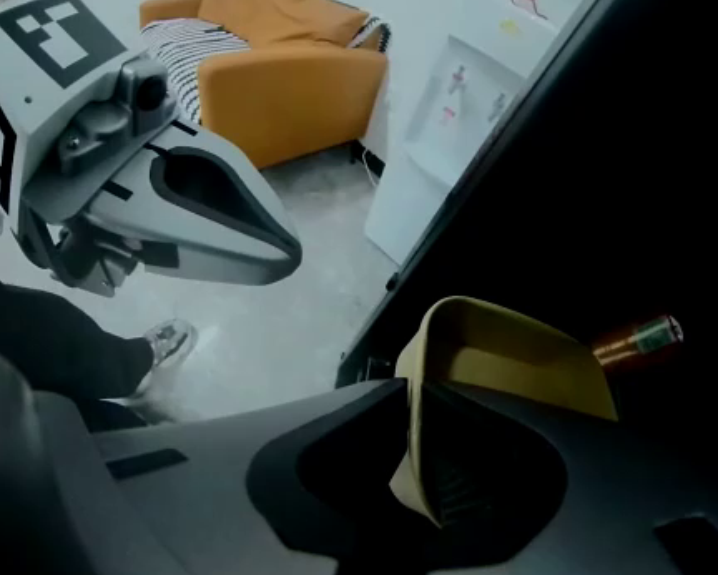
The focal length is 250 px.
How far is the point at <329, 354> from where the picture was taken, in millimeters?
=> Approx. 773 mm
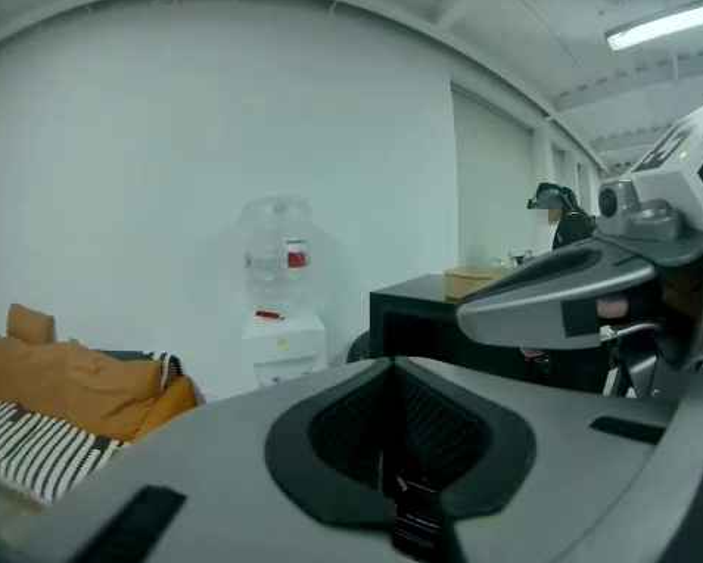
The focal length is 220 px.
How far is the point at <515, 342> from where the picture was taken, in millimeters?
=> Approx. 89 mm
